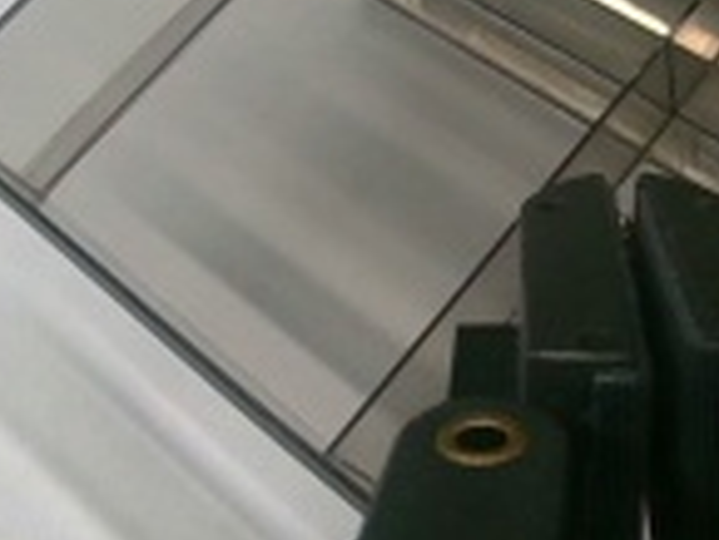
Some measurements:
How far off is the spot at 587,487 from whoever took this picture (centimetres)? Just the number.
Answer:
7.5
How far off is the spot at 270,17 from whoever took this picture (centimetres)? Just the number.
Answer:
21.7
How far off is the spot at 364,2 from whoever took this picture (centimetres)? Just the number.
Answer:
21.3
How far off is the spot at 106,304 from whoever took this picture (centimetres)? Just the number.
Answer:
19.6
